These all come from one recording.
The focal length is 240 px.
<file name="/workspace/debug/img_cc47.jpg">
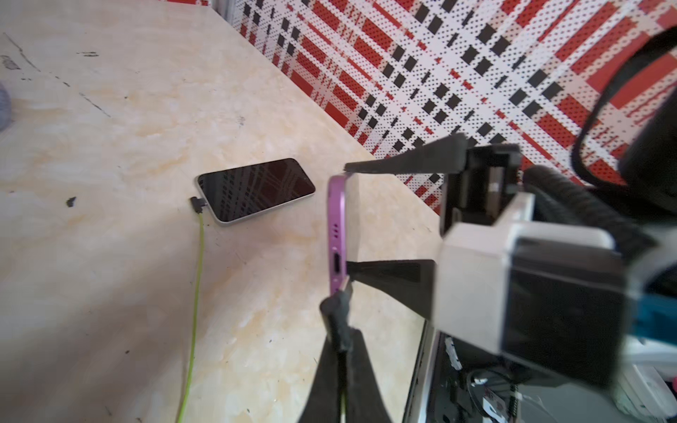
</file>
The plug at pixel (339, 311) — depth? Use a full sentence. By my estimate, the plug at pixel (339, 311) is 7.5 cm from the camera.
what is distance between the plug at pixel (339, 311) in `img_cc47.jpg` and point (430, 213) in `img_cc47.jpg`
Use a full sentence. The plug at pixel (339, 311) in `img_cc47.jpg` and point (430, 213) in `img_cc47.jpg` sit about 47.6 cm from each other.
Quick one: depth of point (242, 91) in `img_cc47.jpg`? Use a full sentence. From where the picture was taken, point (242, 91) in `img_cc47.jpg` is about 42.9 cm away.
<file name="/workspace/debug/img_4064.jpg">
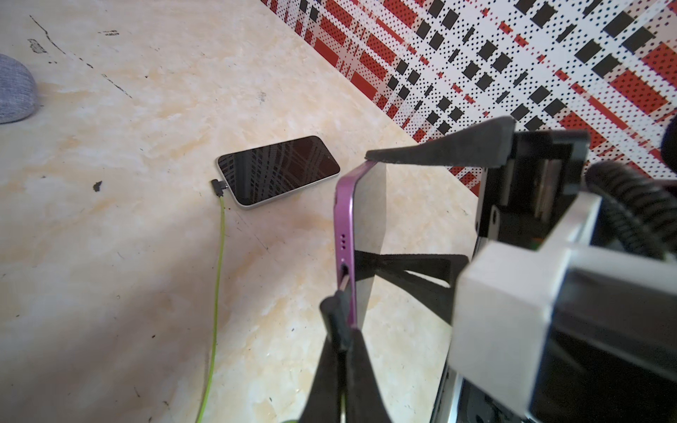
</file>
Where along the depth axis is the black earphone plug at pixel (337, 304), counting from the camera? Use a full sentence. The depth of the black earphone plug at pixel (337, 304) is 7.5 cm.
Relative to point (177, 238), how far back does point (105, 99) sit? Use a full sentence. The front-to-back separation from point (177, 238) back to point (105, 99) is 3.8 cm.
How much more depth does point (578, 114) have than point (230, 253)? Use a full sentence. Depth-wise, point (578, 114) exceeds point (230, 253) by 14.5 cm.
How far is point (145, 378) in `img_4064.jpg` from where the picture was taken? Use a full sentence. The z-distance from the camera to point (145, 378) in `img_4064.jpg` is 17.2 cm.
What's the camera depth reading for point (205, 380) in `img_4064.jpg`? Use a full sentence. In camera coordinates, point (205, 380) in `img_4064.jpg` has a depth of 18.4 cm.
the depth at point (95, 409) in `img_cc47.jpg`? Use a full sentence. Point (95, 409) in `img_cc47.jpg` lies at roughly 16.0 cm from the camera.
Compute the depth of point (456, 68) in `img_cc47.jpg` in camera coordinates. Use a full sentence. The camera depth at point (456, 68) in `img_cc47.jpg` is 44.1 cm.
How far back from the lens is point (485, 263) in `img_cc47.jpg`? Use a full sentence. The z-distance from the camera to point (485, 263) in `img_cc47.jpg` is 7.1 cm.
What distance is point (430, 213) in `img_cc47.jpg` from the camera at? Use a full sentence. The estimated depth of point (430, 213) in `img_cc47.jpg` from the camera is 51.1 cm.
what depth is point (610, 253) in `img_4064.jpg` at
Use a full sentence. Seen from the camera, point (610, 253) in `img_4064.jpg` lies at a depth of 6.4 cm.
